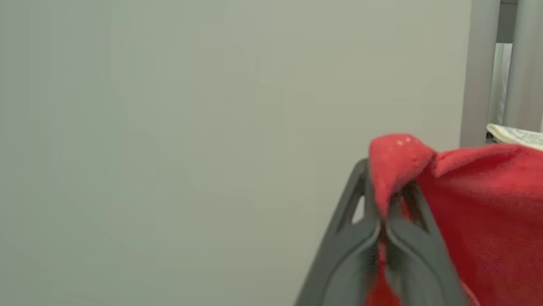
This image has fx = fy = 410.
How far is it from point [114, 97] over to the upright metal post @ [539, 13]? I need it in mm. Use a full sentence.
Going straight from point [114, 97] to the upright metal post @ [539, 13] covers 425 mm.

How far is it from the plain pale wall @ [87, 114] over to point [455, 6]? I need it in mm. Use a full sentence.
Going straight from the plain pale wall @ [87, 114] to point [455, 6] covers 375 mm.

How far is it from point [148, 221] over to point [99, 91]? I need it in mm. Use a full sentence.
Going straight from point [148, 221] to point [99, 91] covers 140 mm.

How far is it from point [437, 47] over to point [87, 27]? I need it in mm. Use a full sentence.
Going straight from point [437, 47] to point [87, 27] covers 333 mm.

How far from the camera would you say point [148, 221] is? I need it in mm. Use a full sentence.
From where the picture was taken, point [148, 221] is about 466 mm away.

depth of the plain pale wall @ [87, 114]
I need it in mm. Use a full sentence.
The distance from the camera to the plain pale wall @ [87, 114] is 443 mm.

Tell me the distance from the viewpoint to point [99, 91]. I need it in mm. Use a full sentence.
The photo places point [99, 91] at a depth of 436 mm.

Looking at this photo, what's the depth of the upright metal post @ [539, 13]? I need it in mm. Use a full sentence.
In camera coordinates, the upright metal post @ [539, 13] has a depth of 349 mm.

